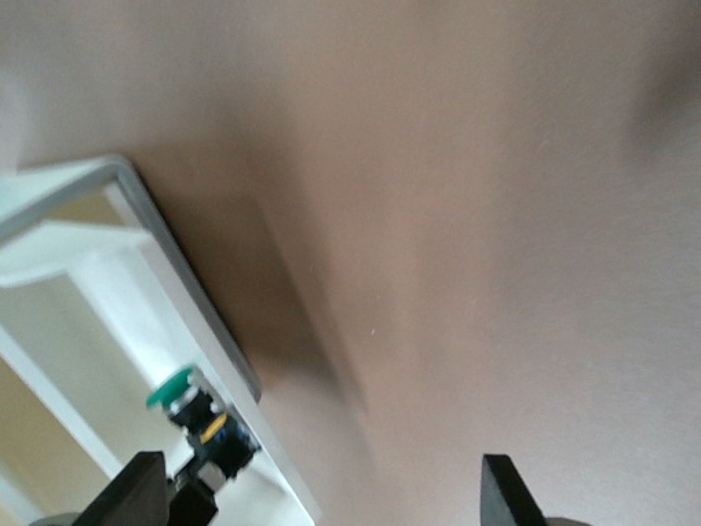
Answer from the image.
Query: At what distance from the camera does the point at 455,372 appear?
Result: Roughly 31.8 cm
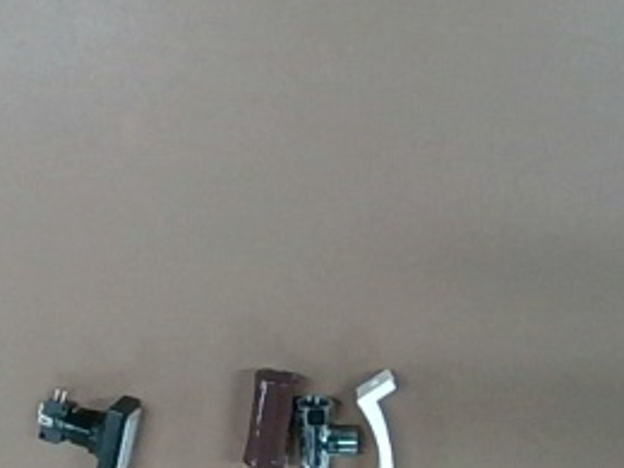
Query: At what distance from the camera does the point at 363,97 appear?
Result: Roughly 59.3 cm
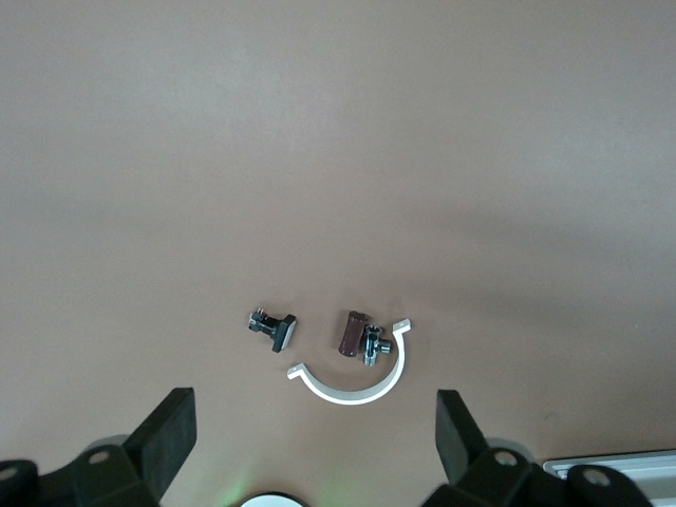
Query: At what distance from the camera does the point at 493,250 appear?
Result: Roughly 56.8 cm
